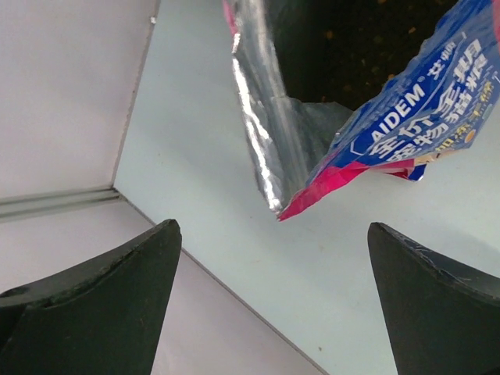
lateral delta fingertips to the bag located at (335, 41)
That's 7.9 cm right.
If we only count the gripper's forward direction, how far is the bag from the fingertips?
Something like 33.7 cm.
